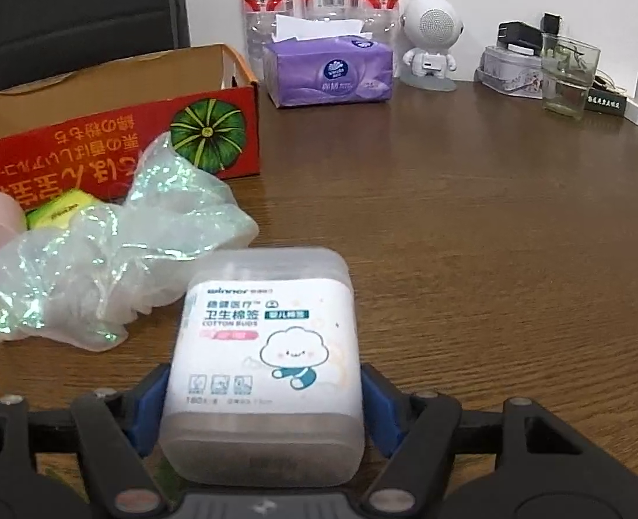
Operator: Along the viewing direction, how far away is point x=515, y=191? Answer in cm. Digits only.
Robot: 32.1
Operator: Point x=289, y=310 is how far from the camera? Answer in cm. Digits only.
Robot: 13.4
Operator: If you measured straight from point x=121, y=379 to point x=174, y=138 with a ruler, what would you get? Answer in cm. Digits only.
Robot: 18.2
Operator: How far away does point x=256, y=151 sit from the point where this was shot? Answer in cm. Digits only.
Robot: 31.6
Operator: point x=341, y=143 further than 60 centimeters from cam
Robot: no
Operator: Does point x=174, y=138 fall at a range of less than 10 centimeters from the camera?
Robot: no
